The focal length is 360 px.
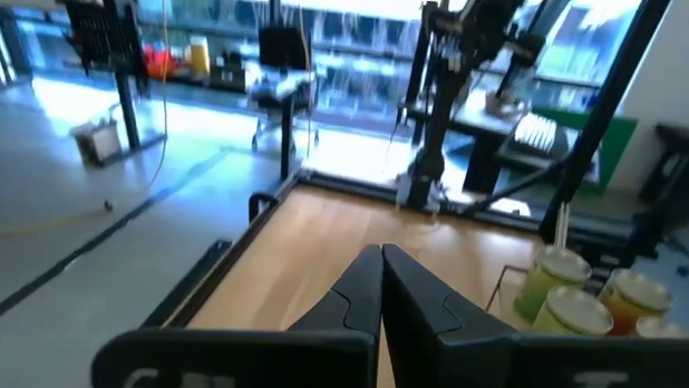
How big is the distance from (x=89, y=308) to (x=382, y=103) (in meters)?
2.856

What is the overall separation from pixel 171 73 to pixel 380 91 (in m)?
1.895

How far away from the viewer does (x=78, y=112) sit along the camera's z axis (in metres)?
3.657

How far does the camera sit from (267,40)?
316.0cm

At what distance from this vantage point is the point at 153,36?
135.64 inches

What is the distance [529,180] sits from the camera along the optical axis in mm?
931

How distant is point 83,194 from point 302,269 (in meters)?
2.375

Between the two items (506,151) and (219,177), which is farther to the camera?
(219,177)

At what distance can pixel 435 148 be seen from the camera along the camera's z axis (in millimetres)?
947

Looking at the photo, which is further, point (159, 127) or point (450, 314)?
point (159, 127)

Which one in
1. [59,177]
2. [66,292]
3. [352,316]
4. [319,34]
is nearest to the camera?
[352,316]

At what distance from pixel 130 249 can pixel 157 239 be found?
148 millimetres

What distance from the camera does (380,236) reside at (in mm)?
912

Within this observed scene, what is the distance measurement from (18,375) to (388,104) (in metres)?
3.181

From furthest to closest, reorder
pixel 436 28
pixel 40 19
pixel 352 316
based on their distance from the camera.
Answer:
pixel 40 19, pixel 436 28, pixel 352 316

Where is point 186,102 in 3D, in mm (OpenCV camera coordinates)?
(-1804, -1051, 4116)

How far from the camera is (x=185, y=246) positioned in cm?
207.4

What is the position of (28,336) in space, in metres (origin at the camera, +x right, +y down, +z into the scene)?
(-1.295, 0.583, 1.459)

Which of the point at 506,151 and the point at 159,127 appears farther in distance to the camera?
the point at 159,127

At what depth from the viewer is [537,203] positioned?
1148mm

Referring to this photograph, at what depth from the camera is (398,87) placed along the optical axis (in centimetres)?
347.3

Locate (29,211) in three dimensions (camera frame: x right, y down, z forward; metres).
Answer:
(-1.939, 0.107, 2.196)

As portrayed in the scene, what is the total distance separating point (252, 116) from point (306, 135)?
2.511 feet
